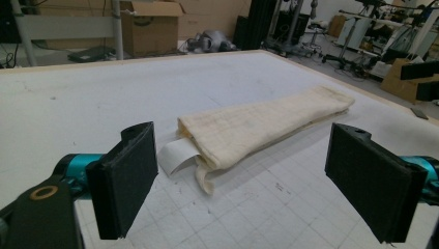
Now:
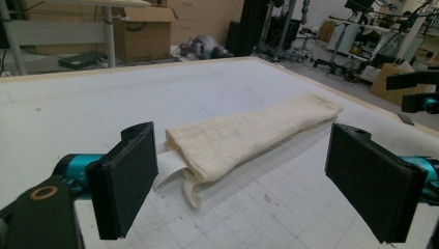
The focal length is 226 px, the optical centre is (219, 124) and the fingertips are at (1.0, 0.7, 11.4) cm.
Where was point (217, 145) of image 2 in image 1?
[229, 134]
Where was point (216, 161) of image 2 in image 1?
[228, 149]
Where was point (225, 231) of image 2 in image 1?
[237, 217]
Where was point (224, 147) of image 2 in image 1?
[235, 136]
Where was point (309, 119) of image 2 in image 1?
[320, 111]
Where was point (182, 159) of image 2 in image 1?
[195, 146]
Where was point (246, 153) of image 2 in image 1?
[258, 142]
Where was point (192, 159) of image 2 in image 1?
[204, 146]
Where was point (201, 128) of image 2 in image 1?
[212, 117]
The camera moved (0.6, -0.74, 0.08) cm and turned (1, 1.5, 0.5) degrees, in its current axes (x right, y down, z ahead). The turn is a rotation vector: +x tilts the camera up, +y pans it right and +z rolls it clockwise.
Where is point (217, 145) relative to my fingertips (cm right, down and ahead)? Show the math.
Same point in image 1: (229, 134)
Lens distortion: small
With the camera's turn undone = (229, 134) rotated by (-1, -1.5, -0.5) degrees = (223, 138)
Parallax in y = 138 - 145 = -7 px, too small to triangulate
Depth by eye: about 23.8 cm
Right of the camera = (x - centre x) * depth / focal length = (217 - 219) * 23.8 / 226 = -0.2 cm
Down from the camera = (y - centre y) * depth / focal length = (145 - 124) * 23.8 / 226 = 2.2 cm
From the fingertips = (right, down, depth) - fingertips = (-0.2, 2.2, 23.8) - (1.0, 0.7, 11.4) = (-1.2, 1.5, 12.4) cm
Is that point where the fingertips would close? no
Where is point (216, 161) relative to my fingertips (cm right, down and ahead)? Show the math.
Same point in image 1: (228, 149)
Lens distortion: small
With the camera's turn undone = (228, 149) rotated by (-1, -1.5, -0.5) degrees = (222, 153)
Parallax in y = 153 - 161 = -8 px, too small to triangulate
Depth by eye: about 21.4 cm
Right of the camera = (x - centre x) * depth / focal length = (216 - 219) * 21.4 / 226 = -0.3 cm
Down from the camera = (y - centre y) * depth / focal length = (161 - 124) * 21.4 / 226 = 3.5 cm
From the fingertips = (right, down, depth) - fingertips = (-0.3, 3.5, 21.4) - (1.0, 0.7, 11.4) = (-1.3, 2.8, 10.0) cm
Is that point where the fingertips would close? no
